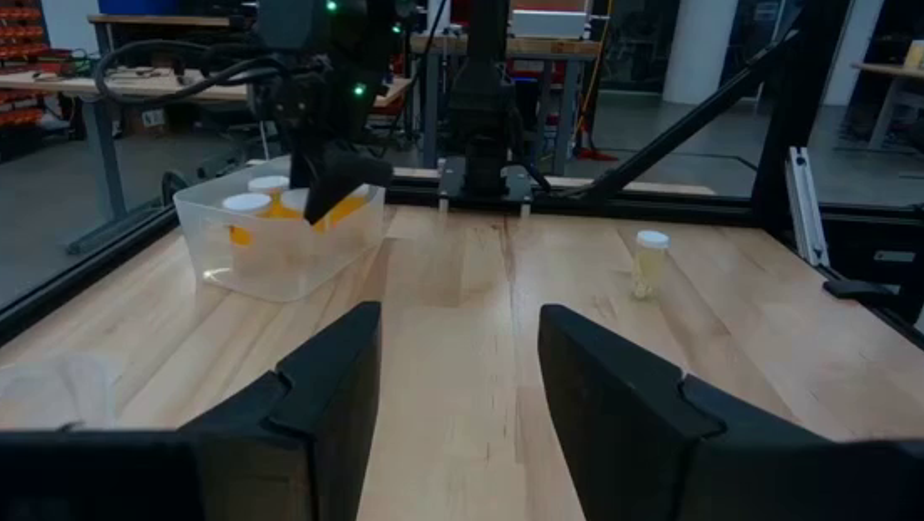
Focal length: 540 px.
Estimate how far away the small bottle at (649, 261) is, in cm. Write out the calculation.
Physical span: about 6.7 cm
Edge pixels: (643, 299), (654, 231)
Span in the image = sqrt((654 - 643)^2 + (299 - 231)^2) = 69 px
Depth = focal length * physical span / span in the image = 540 * 6.7 / 69 = 52.4 cm
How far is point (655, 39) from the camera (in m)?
5.090
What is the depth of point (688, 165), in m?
3.782
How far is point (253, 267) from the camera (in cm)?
48.3
